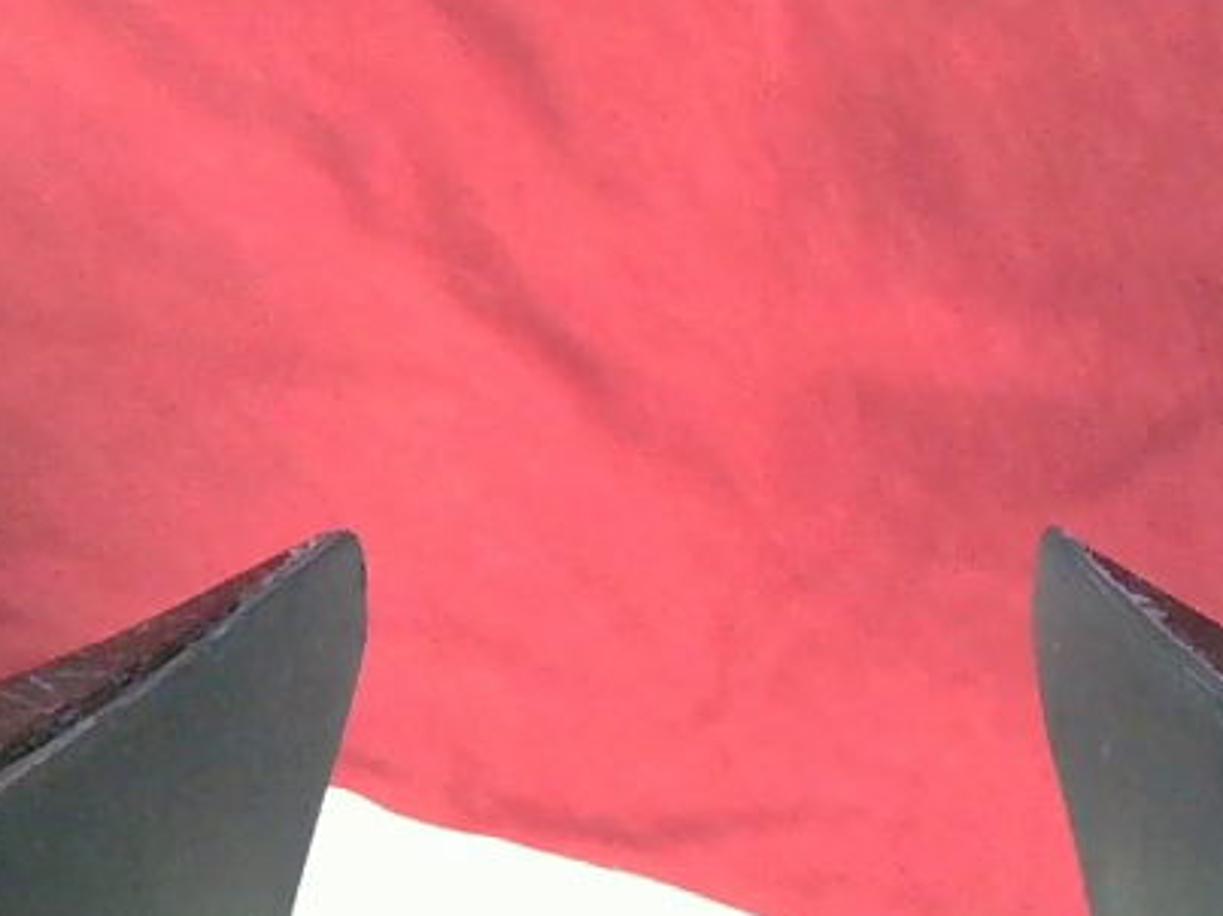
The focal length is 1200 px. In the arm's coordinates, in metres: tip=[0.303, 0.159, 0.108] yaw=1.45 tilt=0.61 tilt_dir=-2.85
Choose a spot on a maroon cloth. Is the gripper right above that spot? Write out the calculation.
Maroon cloth: pixel (693, 168)
Spot straight below the gripper: (843, 364)
Error right in the picture ≈ -0.030 m
Error up in the picture ≈ 0.037 m
Picture right, in the arm's axes = (cos(yaw), sin(yaw)) = (cos(1.45), sin(1.45)) = (0.121, 0.993)
Picture up, in the arm's axes = (-sin(yaw), cos(yaw)) = (-0.993, 0.121)
Move = error right × picture right + error up × picture up = -0.030 × (0.121, 0.993) + 0.037 × (-0.993, 0.121) = (-0.040, -0.025) m
Goal = tip + move = (0.303, 0.159) + (-0.040, -0.025) = (0.263, 0.134) m
Length of the move = √((-0.040)² + (-0.025)²) = 0.047 m
Lined up (within 0.02 m)? 0.047 ≥ 0.02, so no
